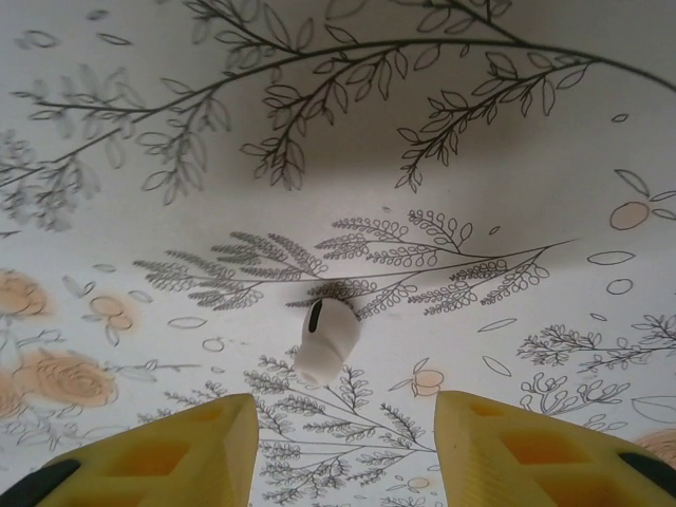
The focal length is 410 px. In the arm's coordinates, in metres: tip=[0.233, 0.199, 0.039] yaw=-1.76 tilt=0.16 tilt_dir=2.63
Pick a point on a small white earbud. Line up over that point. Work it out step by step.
Small white earbud: at (325, 339)
Spot straight below the gripper: (348, 349)
Error right in the picture ≈ -0.006 m
Error up in the picture ≈ 0.004 m
Picture right, in the arm's axes = (cos(yaw), sin(yaw)) = (cos(-1.76), sin(-1.76)) = (-0.188, -0.982)
Picture up, in the arm's axes = (-sin(yaw), cos(yaw)) = (0.982, -0.188)
Move = error right × picture right + error up × picture up = -0.006 × (-0.188, -0.982) + 0.004 × (0.982, -0.188) = (0.005, 0.005) m
Target = tip + move = (0.233, 0.199) + (0.005, 0.005) = (0.238, 0.204) m
Distance to move = √(0.005² + 0.005²) = 0.007 m
Lined up already (within 0.02 m)? 0.007 < 0.02, so yes
